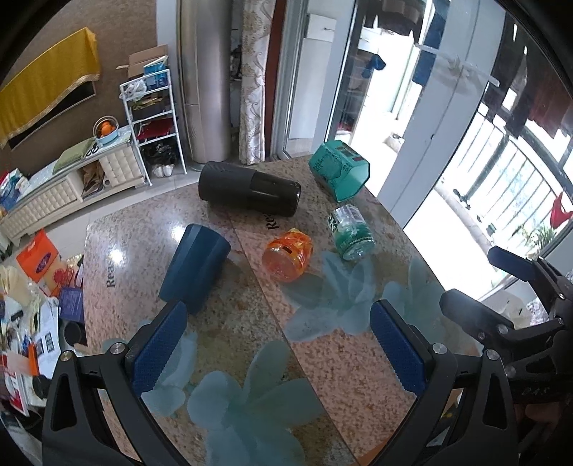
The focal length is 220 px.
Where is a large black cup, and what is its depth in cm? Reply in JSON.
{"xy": [249, 188], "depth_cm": 35.8}
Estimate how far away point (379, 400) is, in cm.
23.6
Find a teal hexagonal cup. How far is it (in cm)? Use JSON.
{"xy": [338, 170], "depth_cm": 39.0}
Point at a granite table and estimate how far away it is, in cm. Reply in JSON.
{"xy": [250, 323], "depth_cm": 29.7}
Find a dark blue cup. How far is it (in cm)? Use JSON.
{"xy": [195, 267], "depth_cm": 27.3}
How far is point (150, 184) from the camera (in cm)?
144.5
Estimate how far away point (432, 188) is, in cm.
61.0
